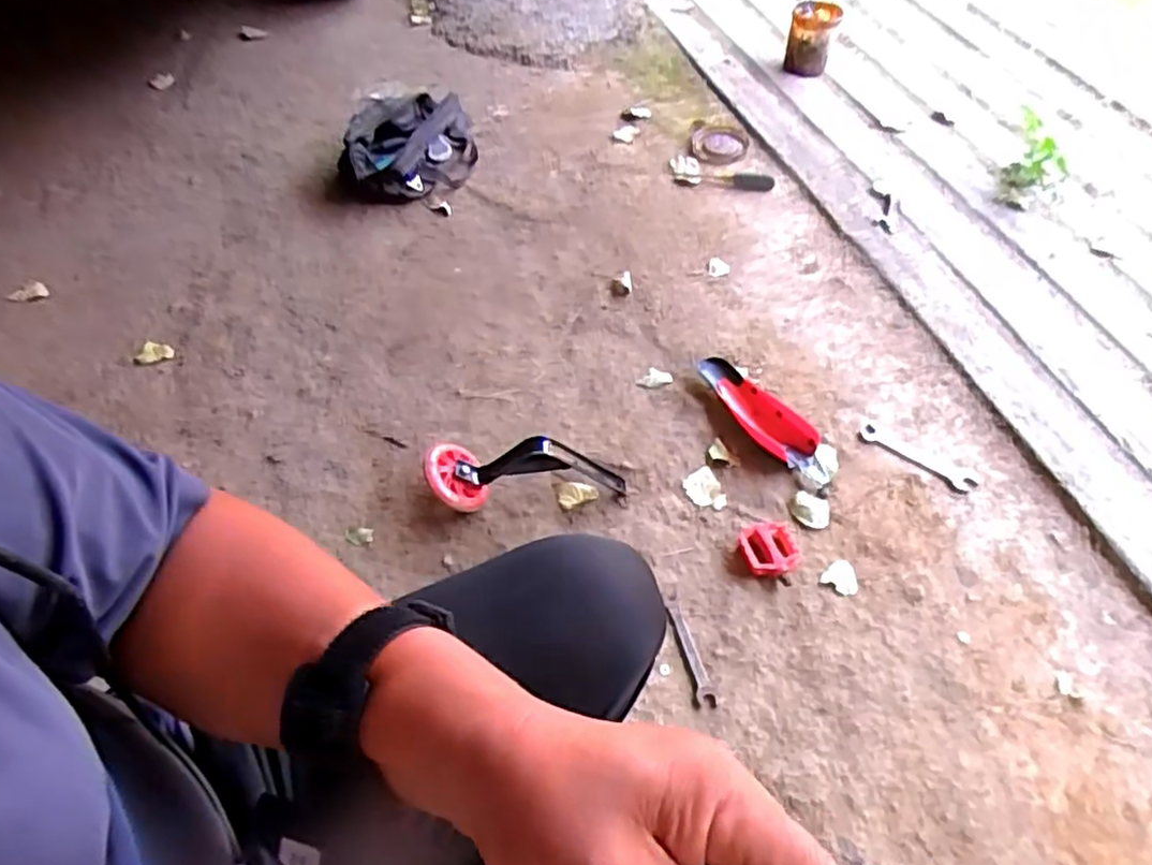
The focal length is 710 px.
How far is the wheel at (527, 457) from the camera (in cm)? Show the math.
Opposite edges: (430, 489), (621, 475)
True size across the view ≈ 27.6 cm
Size in pixels = √((621 - 430)² + (489 - 475)²) = 192 px
Depth = focal length × true size / size in pixels = 710 × 27.6 / 192 = 102.1 cm
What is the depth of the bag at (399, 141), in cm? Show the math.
Opposite edges: (339, 155), (479, 155)
True size across the view ≈ 31.0 cm
Size in pixels = 479 - 339 = 140 px
Depth = focal length × true size / size in pixels = 710 × 31.0 / 140 = 157.2 cm
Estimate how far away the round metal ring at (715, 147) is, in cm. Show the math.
Opposite edges: (688, 143), (749, 143)
True size across the view ≈ 14.1 cm
Size in pixels = 749 - 688 = 61 px
Depth = focal length × true size / size in pixels = 710 × 14.1 / 61 = 164.1 cm
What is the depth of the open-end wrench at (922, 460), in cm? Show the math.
Opposite edges: (859, 426), (975, 488)
True size across the view ≈ 20.6 cm
Size in pixels = √((975 - 859)² + (488 - 426)²) = 132 px
Depth = focal length × true size / size in pixels = 710 × 20.6 / 132 = 110.8 cm
